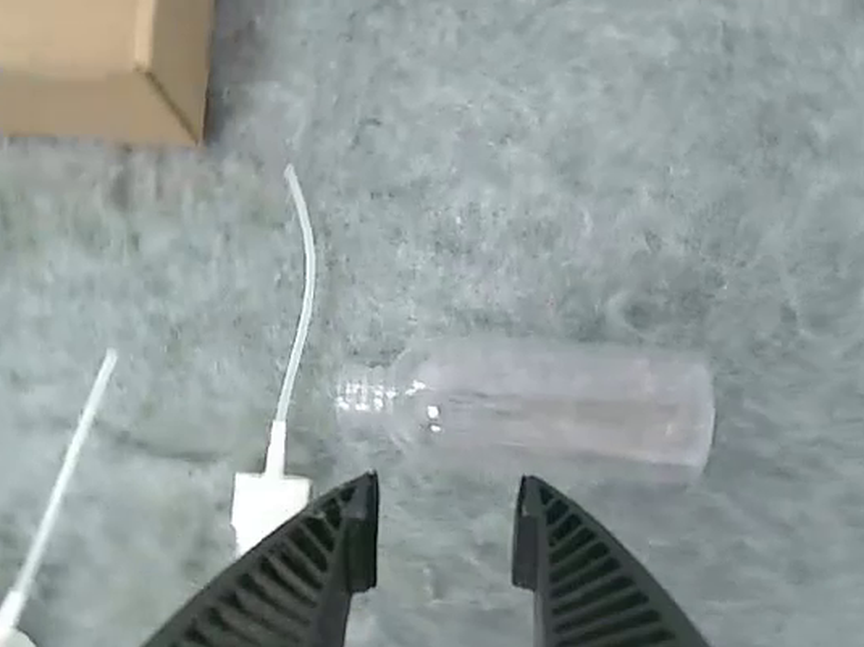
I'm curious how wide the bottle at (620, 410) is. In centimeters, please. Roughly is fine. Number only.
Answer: 5
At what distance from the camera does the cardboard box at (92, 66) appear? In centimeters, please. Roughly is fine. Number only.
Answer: 21
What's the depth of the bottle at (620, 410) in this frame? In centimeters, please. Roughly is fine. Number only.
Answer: 26
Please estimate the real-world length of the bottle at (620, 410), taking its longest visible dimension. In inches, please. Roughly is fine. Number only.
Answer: 5
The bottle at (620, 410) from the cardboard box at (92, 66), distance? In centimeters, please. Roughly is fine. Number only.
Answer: 20
